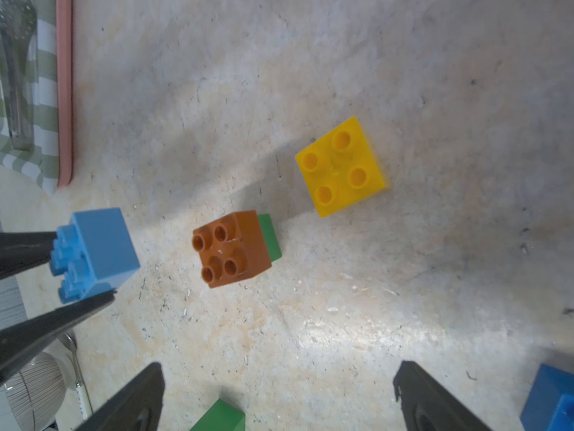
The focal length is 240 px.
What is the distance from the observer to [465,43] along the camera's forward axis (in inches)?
4.57

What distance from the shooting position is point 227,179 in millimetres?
189

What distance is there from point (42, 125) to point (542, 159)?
16.35 inches

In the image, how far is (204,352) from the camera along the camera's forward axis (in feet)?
0.73

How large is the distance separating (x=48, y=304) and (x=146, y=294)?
0.978ft

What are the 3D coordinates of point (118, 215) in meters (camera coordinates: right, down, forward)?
(-0.080, 0.000, 0.113)

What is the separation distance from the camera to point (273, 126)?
0.17 metres

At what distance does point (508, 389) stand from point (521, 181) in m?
0.10

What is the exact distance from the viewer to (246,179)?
0.592 ft

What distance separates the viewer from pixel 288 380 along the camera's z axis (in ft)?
0.59

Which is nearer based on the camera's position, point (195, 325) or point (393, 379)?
point (393, 379)

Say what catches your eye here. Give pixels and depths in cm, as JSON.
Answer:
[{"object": "yellow brick", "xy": [343, 166], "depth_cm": 10.9}, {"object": "pink-rimmed tray", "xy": [64, 93], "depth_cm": 26.8}]

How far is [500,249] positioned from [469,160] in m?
0.04

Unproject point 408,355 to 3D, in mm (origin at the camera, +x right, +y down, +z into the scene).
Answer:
(72, 77, 139)

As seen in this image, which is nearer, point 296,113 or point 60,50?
point 296,113

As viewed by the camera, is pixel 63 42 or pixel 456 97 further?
pixel 63 42

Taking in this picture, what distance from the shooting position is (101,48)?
0.25 metres

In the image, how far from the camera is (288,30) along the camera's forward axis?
0.508 ft
